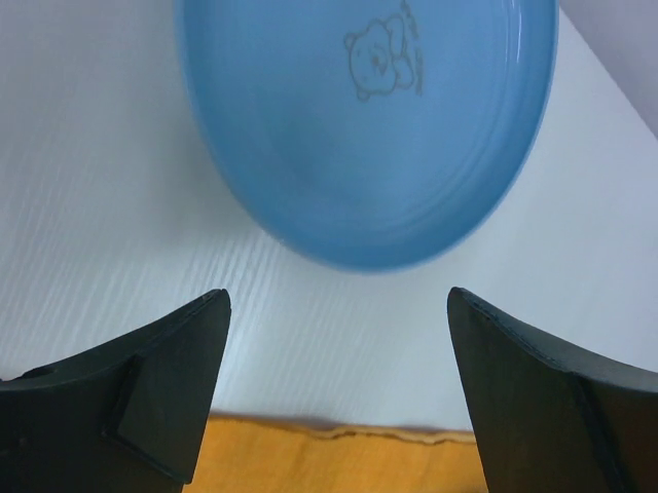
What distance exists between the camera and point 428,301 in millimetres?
263

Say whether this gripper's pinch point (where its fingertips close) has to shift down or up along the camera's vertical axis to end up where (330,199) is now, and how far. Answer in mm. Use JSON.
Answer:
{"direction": "up", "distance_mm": 43}

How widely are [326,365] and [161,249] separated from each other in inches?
4.57

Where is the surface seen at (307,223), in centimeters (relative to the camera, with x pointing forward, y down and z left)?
(19.2, -1.1, 1.3)

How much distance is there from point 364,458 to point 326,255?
0.166 m

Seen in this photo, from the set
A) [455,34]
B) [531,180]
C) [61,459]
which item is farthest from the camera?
[531,180]

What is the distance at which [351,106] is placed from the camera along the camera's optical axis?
194mm

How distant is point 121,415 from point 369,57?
0.589 feet

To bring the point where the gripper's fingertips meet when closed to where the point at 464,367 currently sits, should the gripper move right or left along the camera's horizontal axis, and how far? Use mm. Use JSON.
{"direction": "right", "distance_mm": 41}

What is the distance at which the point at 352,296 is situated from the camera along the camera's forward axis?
230mm

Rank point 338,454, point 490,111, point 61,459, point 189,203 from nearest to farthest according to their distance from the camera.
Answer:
point 61,459
point 189,203
point 490,111
point 338,454

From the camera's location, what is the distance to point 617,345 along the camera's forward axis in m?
0.438

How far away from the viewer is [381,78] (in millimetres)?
199

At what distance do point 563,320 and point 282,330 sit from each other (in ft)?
0.924

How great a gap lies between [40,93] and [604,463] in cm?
18.3

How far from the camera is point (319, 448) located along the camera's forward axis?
0.246 metres

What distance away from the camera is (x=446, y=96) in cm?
22.0

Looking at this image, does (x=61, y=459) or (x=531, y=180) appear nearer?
(x=61, y=459)

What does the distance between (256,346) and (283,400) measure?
4.1 centimetres

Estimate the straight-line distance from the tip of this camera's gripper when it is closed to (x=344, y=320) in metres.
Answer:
0.086

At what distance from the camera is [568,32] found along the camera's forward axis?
26.2cm

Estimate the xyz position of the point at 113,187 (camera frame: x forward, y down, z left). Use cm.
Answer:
(15.4, -2.3, 8.6)

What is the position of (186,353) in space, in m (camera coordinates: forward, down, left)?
(0.109, 0.029, 0.040)

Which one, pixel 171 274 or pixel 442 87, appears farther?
pixel 442 87

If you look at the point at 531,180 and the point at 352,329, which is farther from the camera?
the point at 531,180

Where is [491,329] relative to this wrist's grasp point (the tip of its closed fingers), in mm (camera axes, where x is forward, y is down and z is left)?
(-45, 2, -40)

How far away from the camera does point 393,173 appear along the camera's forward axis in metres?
0.216
